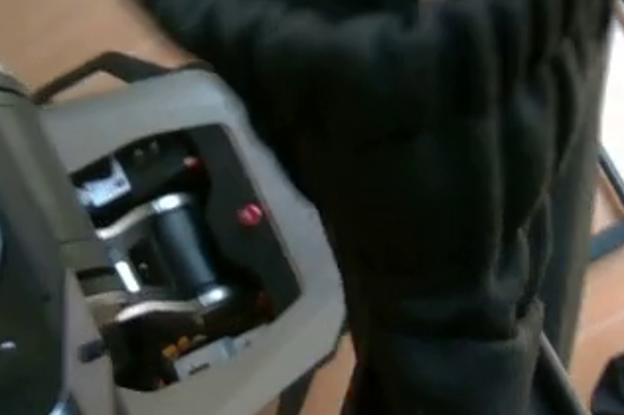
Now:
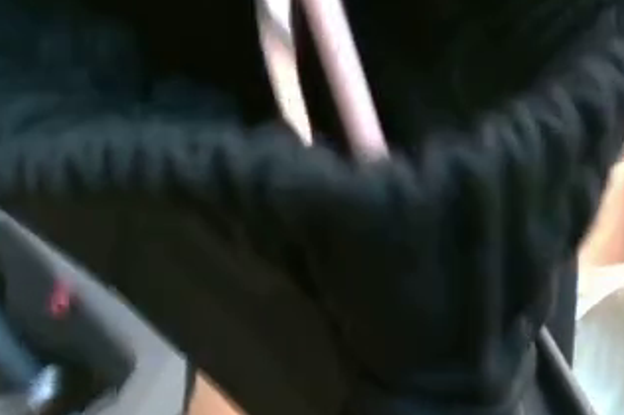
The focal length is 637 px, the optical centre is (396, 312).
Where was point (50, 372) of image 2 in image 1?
[223, 282]
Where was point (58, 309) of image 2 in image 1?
[248, 221]
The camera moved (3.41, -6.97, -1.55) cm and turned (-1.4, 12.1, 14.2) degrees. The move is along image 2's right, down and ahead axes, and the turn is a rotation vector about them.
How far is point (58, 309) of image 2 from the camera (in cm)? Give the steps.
Same point in image 1: (248, 221)
Lens distortion: small
Without the rotation = (248, 221) rotated by (1.4, -12.1, -14.2) degrees = (75, 257)
Shift in y = 257 - 309 = -52 px
Pixels from centre = 257 - 312 = -55 px
Depth = (focal length * move down - pixels from centre * move ahead) / shift = (637 * (-6.97) - (-55) * (-1.55)) / (-52) = (-4439.89 - 85.25) / (-52) = -4525.14 / (-52) = 87.0 cm
